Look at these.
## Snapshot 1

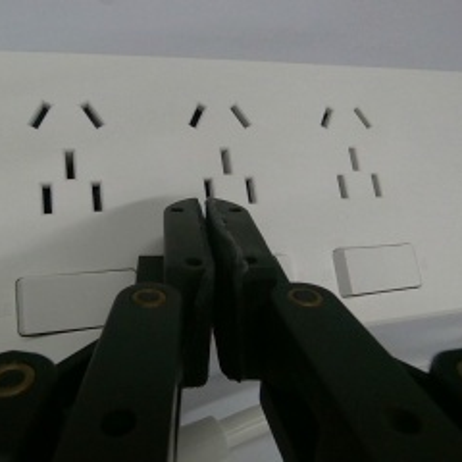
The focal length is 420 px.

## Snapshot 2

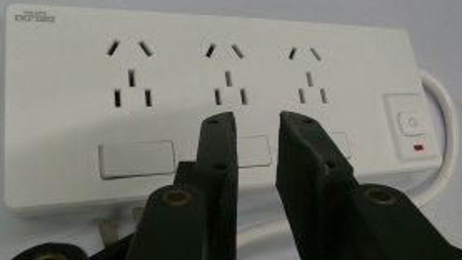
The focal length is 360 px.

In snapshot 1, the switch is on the right.
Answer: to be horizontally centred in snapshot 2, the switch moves right.
